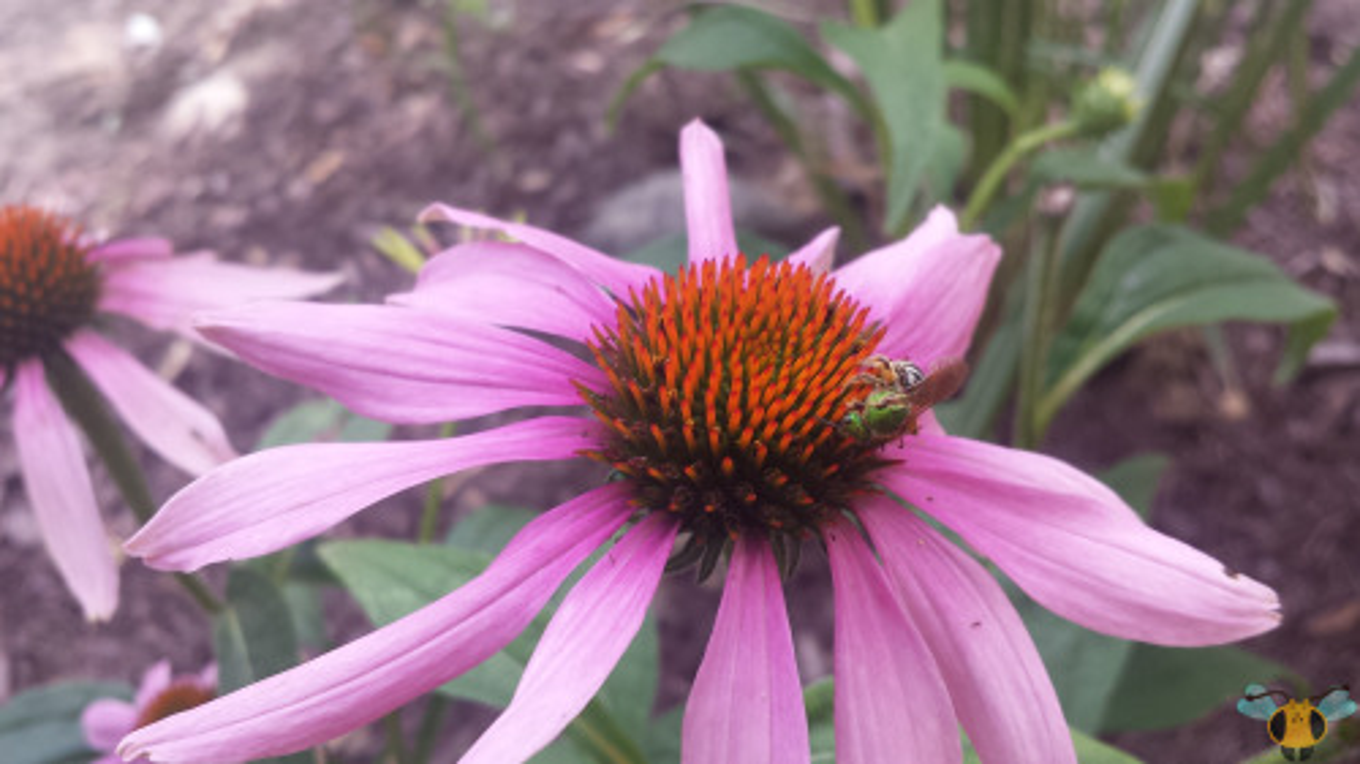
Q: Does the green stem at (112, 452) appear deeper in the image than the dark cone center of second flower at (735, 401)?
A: yes
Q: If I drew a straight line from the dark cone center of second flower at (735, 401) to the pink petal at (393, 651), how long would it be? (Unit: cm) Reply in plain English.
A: The dark cone center of second flower at (735, 401) and the pink petal at (393, 651) sit about 4.1 cm from each other.
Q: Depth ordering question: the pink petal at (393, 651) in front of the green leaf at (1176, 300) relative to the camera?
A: yes
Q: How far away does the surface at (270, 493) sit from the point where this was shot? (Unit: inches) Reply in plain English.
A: The surface at (270, 493) is at a depth of 5.6 in.
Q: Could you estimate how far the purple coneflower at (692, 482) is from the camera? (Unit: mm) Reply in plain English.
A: Looking through the camera, the purple coneflower at (692, 482) is about 154 mm away.
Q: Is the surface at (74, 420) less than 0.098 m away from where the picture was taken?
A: no
